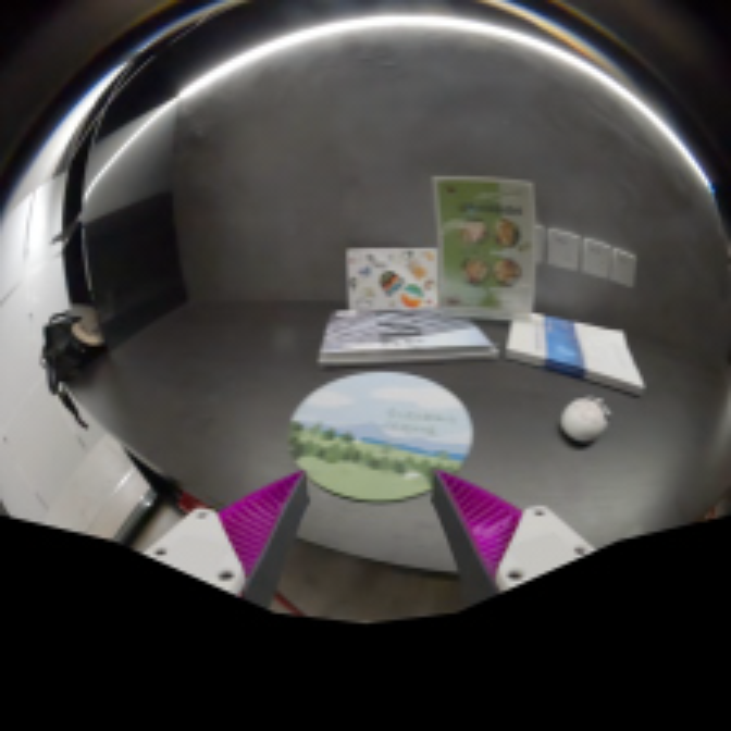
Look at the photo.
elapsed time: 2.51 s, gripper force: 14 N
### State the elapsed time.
The elapsed time is 2.51 s.

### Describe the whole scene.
A gripper with purple ridged fingers faces a dark grey table, with a round mat showing a painted landscape near its fingertips. Behind the mat are flat stacks of printed material, a small white rounded object, a colourful patterned card and a green poster against a grey wall. A bright strip of light curves across the top of the view.

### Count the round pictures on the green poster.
There are four round pictures on the green poster.

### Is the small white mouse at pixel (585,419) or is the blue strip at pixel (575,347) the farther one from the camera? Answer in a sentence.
Comparing the blue strip at pixel (575,347) and the small white mouse at pixel (585,419), the more distant object is the blue strip.

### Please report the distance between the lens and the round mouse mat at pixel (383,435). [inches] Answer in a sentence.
The round mouse mat at pixel (383,435) appears at a camera distance of 12.6 inches.

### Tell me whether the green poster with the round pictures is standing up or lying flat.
The green poster is standing upright against the wall.

